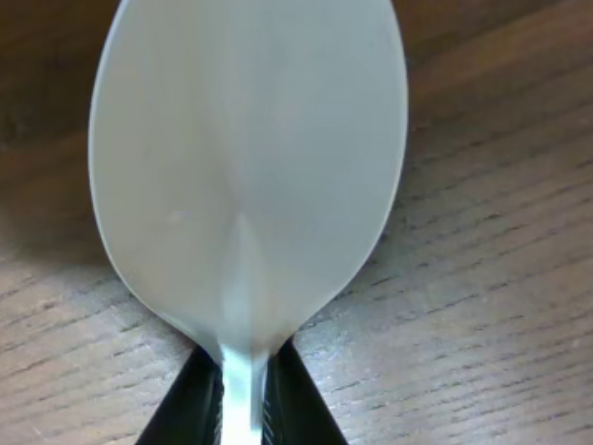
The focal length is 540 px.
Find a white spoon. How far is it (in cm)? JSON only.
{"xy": [249, 115], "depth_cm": 6.9}
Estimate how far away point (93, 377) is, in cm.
9.7
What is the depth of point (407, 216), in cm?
8.0
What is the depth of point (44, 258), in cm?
8.4
